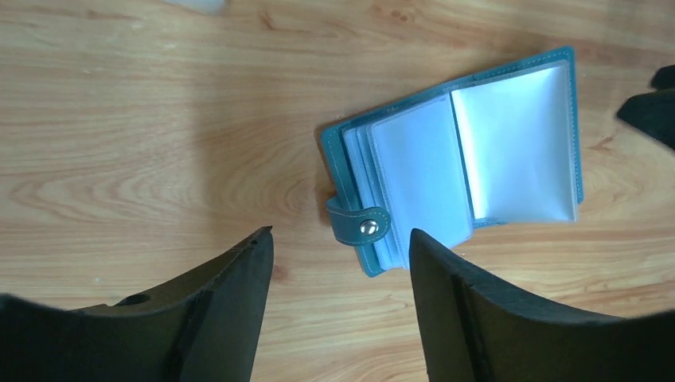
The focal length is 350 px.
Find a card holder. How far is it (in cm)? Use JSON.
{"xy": [453, 162], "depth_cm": 21.0}
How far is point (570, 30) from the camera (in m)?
0.225
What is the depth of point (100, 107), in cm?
16.1
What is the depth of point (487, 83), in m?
0.199
